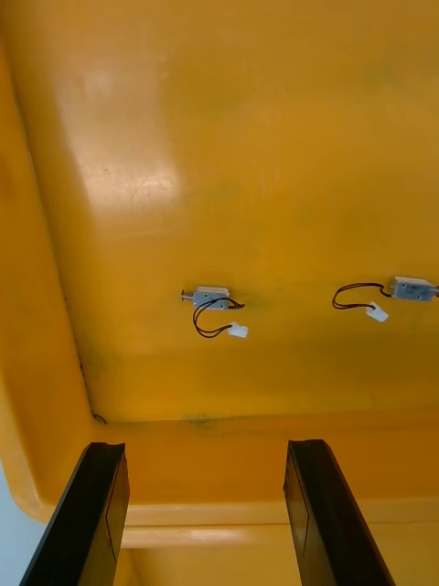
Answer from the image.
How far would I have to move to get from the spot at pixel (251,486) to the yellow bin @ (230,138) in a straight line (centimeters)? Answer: 19.1 cm
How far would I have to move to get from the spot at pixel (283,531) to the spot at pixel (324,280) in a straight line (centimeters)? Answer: 14.0 cm
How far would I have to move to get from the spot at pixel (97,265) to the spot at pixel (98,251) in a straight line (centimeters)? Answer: 0.9 cm
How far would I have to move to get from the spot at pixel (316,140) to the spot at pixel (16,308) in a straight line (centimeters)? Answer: 18.5 cm
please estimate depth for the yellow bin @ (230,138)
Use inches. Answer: 7.8 in
